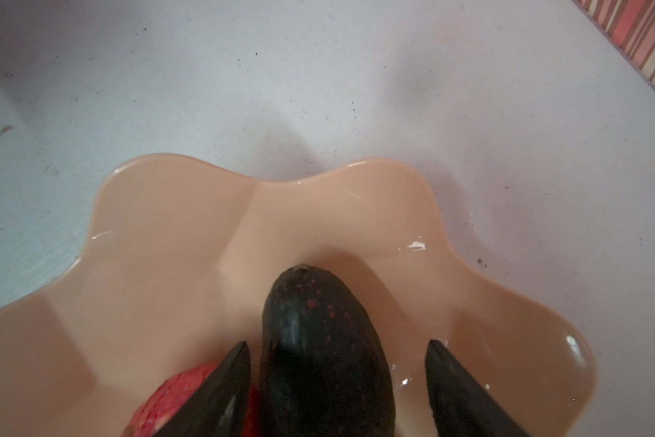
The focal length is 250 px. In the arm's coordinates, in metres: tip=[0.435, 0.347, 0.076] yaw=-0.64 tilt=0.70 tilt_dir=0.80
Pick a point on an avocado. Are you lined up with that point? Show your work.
Avocado: at (322, 357)
Where the gripper would land if lowered vertically: (337, 352)
Offset right in the picture: about -0.006 m
Offset up in the picture: about 0.001 m
Picture right, in the arm's axes = (cos(yaw), sin(yaw)) = (cos(-0.64), sin(-0.64)) = (0.802, -0.597)
Picture up, in the arm's axes = (-sin(yaw), cos(yaw)) = (0.597, 0.802)
Move = offset right * picture right + offset up * picture up = -0.006 * (0.802, -0.597) + 0.001 * (0.597, 0.802) = (-0.004, 0.004) m
Target = tip + move = (0.435, 0.347) + (-0.004, 0.004) = (0.431, 0.351) m
Distance to move = sqrt((-0.004)^2 + 0.004^2) = 0.006 m
Lined up (within 0.02 m)? 0.006 < 0.02, so yes
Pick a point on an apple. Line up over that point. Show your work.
Apple: at (170, 399)
Where the gripper would land if lowered vertically: (337, 352)
Offset right in the picture: about -0.063 m
Offset up in the picture: about -0.017 m
Picture right, in the arm's axes = (cos(yaw), sin(yaw)) = (cos(-0.64), sin(-0.64)) = (0.802, -0.597)
Picture up, in the arm's axes = (-sin(yaw), cos(yaw)) = (0.597, 0.802)
Move = offset right * picture right + offset up * picture up = -0.063 * (0.802, -0.597) + (-0.017) * (0.597, 0.802) = (-0.061, 0.024) m
Target = tip + move = (0.435, 0.347) + (-0.061, 0.024) = (0.374, 0.371) m
Distance to move = sqrt((-0.061)^2 + 0.024^2) = 0.066 m
Already lined up (within 0.02 m)? 0.066 >= 0.02, so no
